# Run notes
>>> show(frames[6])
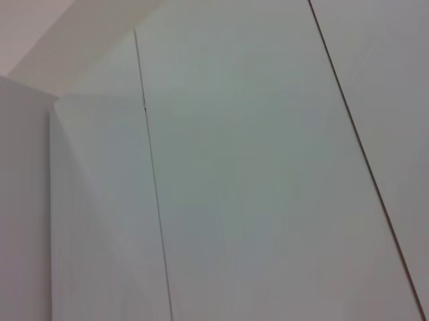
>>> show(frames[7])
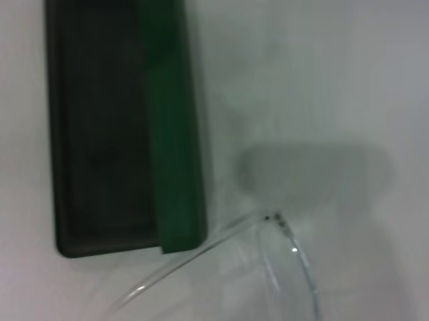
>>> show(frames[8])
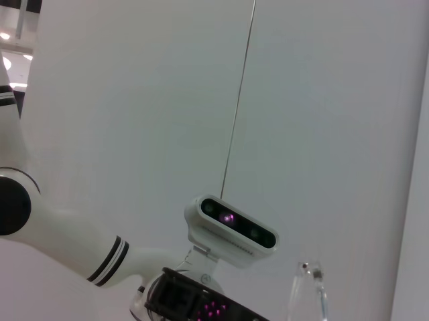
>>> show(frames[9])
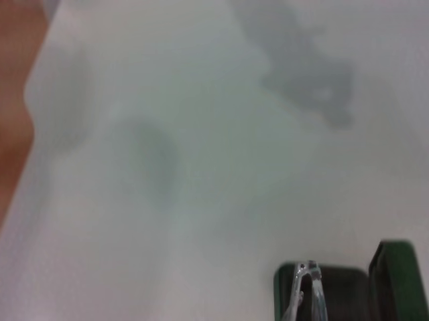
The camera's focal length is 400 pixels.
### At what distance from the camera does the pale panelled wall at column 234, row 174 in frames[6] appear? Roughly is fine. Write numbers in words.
Twenty-seven inches

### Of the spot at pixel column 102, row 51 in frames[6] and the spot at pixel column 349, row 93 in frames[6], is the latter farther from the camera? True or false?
False

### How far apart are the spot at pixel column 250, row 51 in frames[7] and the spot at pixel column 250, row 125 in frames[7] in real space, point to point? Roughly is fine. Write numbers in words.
Two inches

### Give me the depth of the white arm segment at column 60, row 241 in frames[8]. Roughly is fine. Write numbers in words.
Sixteen inches

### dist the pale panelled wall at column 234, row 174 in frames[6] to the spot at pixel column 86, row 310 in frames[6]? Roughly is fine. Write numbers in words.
Eighteen inches

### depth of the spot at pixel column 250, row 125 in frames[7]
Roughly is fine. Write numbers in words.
Ten inches

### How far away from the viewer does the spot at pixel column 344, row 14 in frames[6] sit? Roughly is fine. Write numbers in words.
Twenty-three inches

